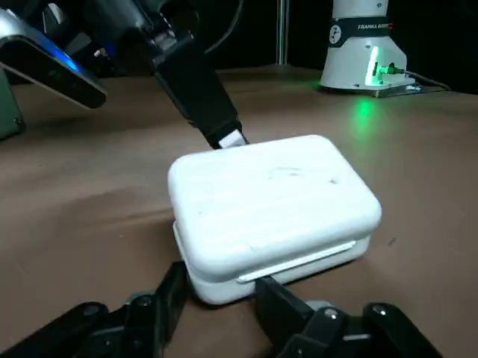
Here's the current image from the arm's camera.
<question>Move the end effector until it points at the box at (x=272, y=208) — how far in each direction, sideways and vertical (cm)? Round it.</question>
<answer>right: 2, up: 4</answer>
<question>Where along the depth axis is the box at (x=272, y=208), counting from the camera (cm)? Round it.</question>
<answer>14</answer>
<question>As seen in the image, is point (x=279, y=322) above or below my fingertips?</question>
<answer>below</answer>
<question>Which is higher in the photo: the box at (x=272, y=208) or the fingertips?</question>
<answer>the box at (x=272, y=208)</answer>
